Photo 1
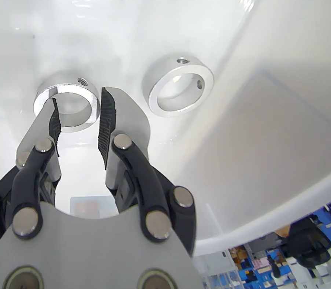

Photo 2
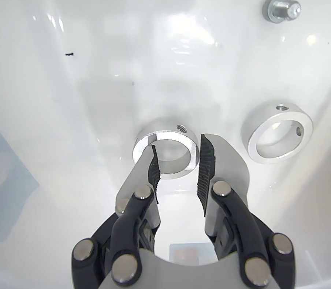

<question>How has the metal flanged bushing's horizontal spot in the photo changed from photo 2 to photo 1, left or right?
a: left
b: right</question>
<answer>a: left</answer>
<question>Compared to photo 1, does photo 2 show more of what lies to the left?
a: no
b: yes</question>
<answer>b: yes</answer>
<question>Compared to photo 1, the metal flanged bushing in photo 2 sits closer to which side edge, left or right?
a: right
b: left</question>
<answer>a: right</answer>
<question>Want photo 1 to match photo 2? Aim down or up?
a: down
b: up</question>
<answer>b: up</answer>
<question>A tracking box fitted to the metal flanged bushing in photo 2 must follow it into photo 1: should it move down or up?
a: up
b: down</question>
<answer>a: up</answer>
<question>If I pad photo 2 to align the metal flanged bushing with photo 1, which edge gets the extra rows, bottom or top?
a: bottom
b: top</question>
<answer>a: bottom</answer>
